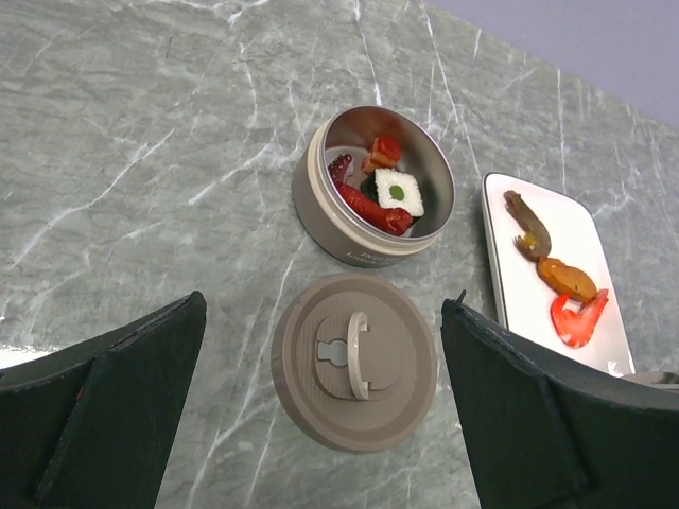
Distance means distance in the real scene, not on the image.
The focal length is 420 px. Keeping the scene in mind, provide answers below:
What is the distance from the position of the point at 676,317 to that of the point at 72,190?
24.82 inches

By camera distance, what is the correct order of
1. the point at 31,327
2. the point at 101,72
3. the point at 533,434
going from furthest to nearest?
the point at 101,72
the point at 31,327
the point at 533,434

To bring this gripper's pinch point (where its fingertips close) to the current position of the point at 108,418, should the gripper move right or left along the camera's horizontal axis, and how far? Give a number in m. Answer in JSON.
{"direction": "left", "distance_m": 0.044}

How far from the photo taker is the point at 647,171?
1.982 ft

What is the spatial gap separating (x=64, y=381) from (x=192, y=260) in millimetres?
193

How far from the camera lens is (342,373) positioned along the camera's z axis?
0.261 m

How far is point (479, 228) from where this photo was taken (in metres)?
0.394

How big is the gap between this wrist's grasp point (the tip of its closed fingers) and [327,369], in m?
0.121

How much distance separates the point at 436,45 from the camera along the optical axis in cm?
47.3

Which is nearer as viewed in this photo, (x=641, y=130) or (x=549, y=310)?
(x=549, y=310)

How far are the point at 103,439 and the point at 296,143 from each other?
27.8cm

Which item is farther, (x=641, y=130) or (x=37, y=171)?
(x=641, y=130)

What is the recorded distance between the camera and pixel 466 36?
50.9 cm

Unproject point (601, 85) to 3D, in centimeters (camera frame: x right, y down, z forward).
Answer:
(40.3, -26.4, 62.9)

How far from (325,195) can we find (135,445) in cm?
19.4

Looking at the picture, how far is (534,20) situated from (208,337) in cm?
56.2

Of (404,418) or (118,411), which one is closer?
(118,411)

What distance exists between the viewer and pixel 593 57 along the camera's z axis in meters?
0.586

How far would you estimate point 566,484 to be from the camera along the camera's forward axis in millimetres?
68

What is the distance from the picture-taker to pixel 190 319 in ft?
0.446

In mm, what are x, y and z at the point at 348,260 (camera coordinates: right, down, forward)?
(8, 2, 301)

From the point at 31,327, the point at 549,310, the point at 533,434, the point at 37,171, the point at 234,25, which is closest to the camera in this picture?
the point at 533,434

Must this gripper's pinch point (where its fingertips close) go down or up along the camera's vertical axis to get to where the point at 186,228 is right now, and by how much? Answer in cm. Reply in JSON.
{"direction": "up", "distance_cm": 3.6}

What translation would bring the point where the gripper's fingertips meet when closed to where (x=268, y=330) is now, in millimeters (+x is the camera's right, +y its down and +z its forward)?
(-39, 30, 119)

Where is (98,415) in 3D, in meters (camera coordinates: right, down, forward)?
(-0.050, 0.033, 0.086)

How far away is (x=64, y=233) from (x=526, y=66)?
0.572 meters

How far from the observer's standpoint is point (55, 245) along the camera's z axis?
0.232 metres
